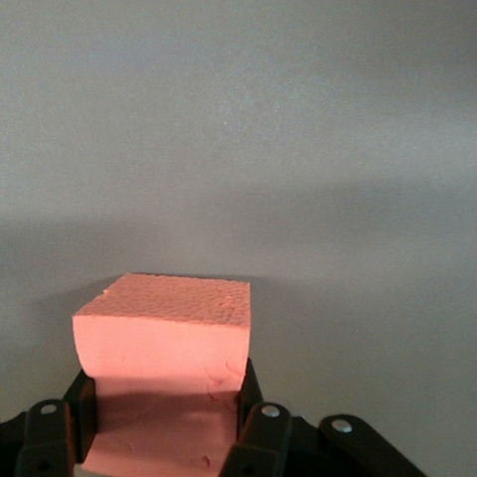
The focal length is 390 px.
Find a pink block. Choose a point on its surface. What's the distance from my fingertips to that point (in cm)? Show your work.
Where the fingertips would meet: at (169, 388), depth ~ 16.4 cm
Pink block: at (163, 340), depth ~ 12.6 cm
Forward = object depth - fingertip depth = 12.6 - 16.4 = -3.8 cm
Right of the fingertips ~ 0.0 cm
Down from the fingertips ~ -3.0 cm
Straight-line distance = sqrt(forward**2 + right**2 + down**2) = sqrt((-3.8)**2 + 0.0**2 + (-3.0)**2) = 4.8 cm
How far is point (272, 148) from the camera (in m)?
0.183
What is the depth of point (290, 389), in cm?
20.7
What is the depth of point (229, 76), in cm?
17.6
